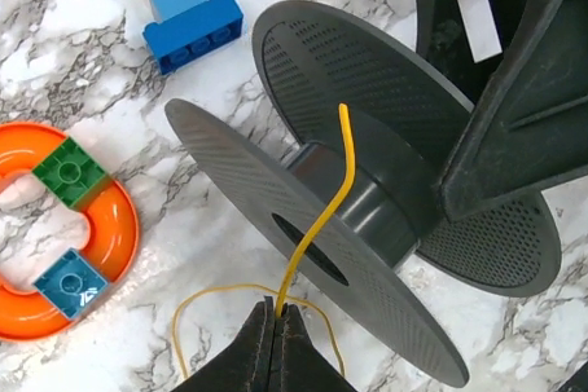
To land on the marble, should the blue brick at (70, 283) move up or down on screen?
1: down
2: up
2: up
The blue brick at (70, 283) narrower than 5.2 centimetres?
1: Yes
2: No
1: Yes
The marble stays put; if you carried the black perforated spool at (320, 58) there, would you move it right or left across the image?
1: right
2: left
2: left
